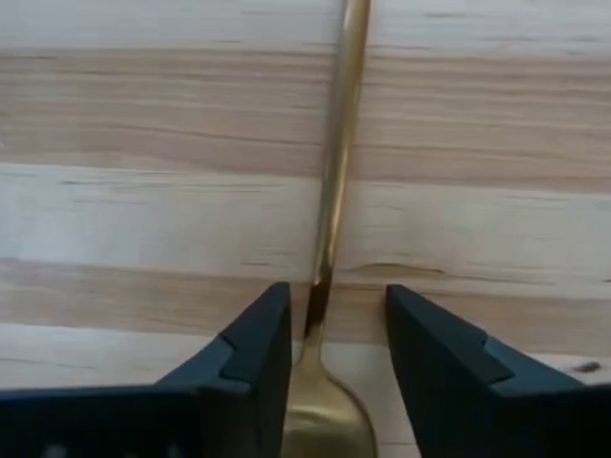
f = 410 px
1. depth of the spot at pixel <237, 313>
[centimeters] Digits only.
10.3
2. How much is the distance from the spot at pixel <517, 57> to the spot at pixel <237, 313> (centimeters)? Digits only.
9.2
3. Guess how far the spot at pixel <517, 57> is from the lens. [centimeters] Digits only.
9.7
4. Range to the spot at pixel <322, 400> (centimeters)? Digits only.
10.1
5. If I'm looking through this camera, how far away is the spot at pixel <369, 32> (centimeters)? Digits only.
9.6
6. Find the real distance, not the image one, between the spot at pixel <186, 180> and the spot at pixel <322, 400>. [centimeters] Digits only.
6.3
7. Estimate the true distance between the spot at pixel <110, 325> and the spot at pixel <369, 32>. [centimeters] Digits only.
9.5
